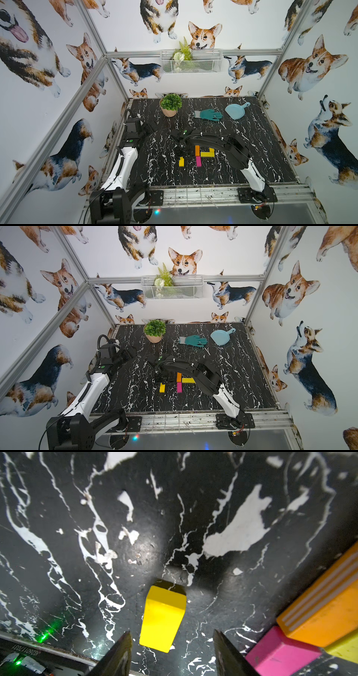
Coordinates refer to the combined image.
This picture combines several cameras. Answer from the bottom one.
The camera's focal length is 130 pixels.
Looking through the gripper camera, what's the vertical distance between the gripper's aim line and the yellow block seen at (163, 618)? 9 mm up
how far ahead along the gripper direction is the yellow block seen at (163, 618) 8 mm
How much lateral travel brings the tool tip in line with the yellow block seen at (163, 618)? 9 mm to the left
